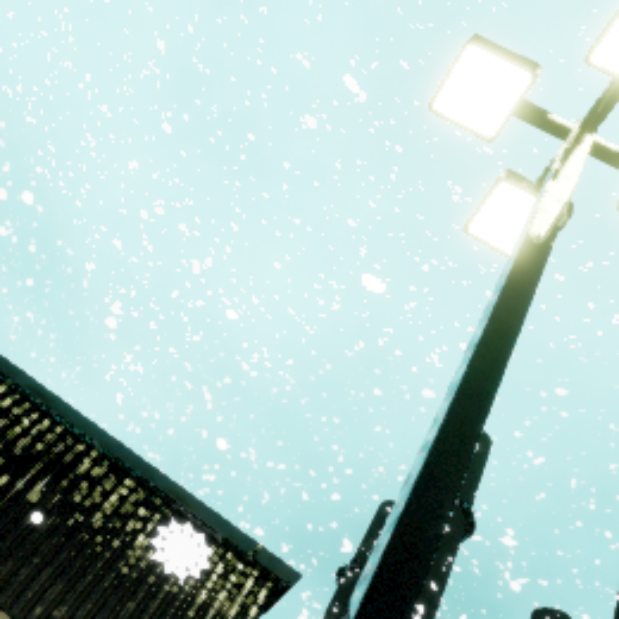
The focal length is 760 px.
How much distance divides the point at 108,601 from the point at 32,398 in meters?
2.45

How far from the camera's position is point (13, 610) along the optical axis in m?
6.62

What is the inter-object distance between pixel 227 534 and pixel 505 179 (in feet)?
14.6

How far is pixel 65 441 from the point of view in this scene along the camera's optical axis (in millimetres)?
8118

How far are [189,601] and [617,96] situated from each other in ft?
19.3

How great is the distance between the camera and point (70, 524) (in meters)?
7.46

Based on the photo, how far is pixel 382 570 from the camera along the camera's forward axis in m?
2.97

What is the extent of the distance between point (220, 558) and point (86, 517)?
4.81 ft

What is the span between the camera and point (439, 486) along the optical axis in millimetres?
3404

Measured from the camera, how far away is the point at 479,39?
704 cm

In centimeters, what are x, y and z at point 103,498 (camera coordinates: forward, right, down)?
(785, -222, 203)

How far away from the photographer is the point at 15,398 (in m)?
8.21

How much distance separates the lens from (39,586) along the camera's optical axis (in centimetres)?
688

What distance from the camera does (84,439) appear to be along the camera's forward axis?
8.21 m

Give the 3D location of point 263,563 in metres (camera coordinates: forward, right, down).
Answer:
(8.04, -0.54, 2.65)

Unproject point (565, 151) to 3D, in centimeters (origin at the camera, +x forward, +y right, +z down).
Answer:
(661, 190, -124)
